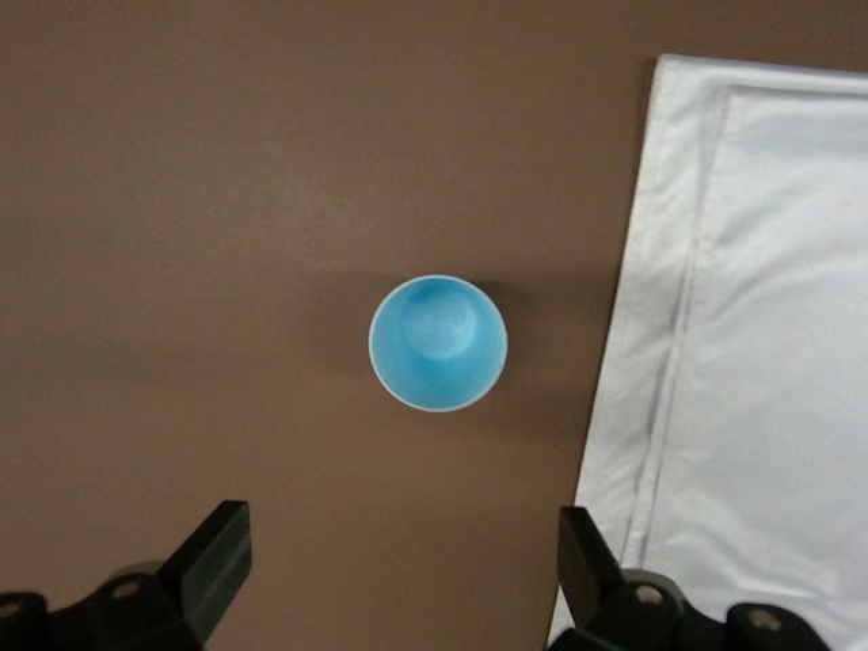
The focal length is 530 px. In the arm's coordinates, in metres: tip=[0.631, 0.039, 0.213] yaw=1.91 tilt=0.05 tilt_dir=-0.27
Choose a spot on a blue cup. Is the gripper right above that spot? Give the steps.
Blue cup: at (438, 332)
Where the gripper would land: (426, 411)
Offset right in the image: about 0.005 m
Offset up in the image: about 0.034 m
Image right, in the arm's axes = (cos(yaw), sin(yaw)) = (cos(1.91), sin(1.91)) = (-0.333, 0.943)
Image up, in the arm's axes = (-sin(yaw), cos(yaw)) = (-0.943, -0.333)
Move = offset right * image right + offset up * image up = 0.005 * (-0.333, 0.943) + 0.034 * (-0.943, -0.333) = (-0.034, -0.007) m
New position = tip + move = (0.631, 0.039) + (-0.034, -0.007) = (0.597, 0.032) m
Length of the move = sqrt((-0.034)^2 + (-0.007)^2) = 0.035 m
Lined up (within 0.02 m)? 0.035 >= 0.02, so no
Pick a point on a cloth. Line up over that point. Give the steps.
Cloth: at (724, 467)
Where the gripper would land: (426, 411)
Offset right in the image: about 0.212 m
Offset up in the image: about -0.069 m
Image right, in the arm's axes = (cos(yaw), sin(yaw)) = (cos(1.91), sin(1.91)) = (-0.333, 0.943)
Image up, in the arm's axes = (-sin(yaw), cos(yaw)) = (-0.943, -0.333)
Move = offset right * image right + offset up * image up = 0.212 * (-0.333, 0.943) + (-0.069) * (-0.943, -0.333) = (-0.006, 0.223) m
New position = tip + move = (0.631, 0.039) + (-0.006, 0.223) = (0.625, 0.262) m
Length of the move = sqrt((-0.006)^2 + 0.223^2) = 0.223 m
Lined up already (within 0.02 m)? 0.223 >= 0.02, so no
